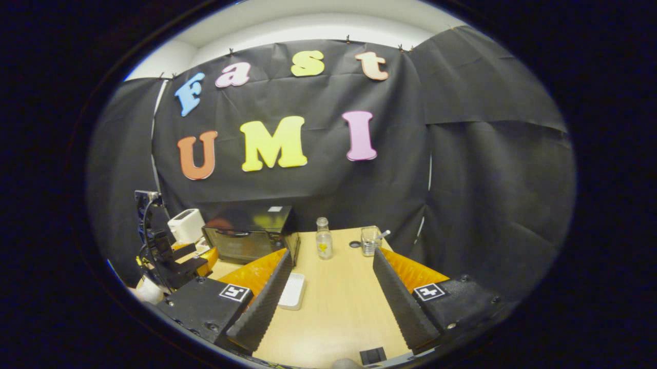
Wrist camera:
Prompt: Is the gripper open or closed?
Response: The gripper is open.

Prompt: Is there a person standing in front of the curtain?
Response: No, nobody is there.

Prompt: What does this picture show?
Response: A fisheye view over a gripper's two jaws shows a light wooden table with a clear bottle, a glass and other items on it, in front of a black curtain with colourful letters.

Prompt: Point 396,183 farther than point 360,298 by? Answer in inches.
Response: around 19.5 in

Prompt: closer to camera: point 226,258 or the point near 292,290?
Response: the point near 292,290

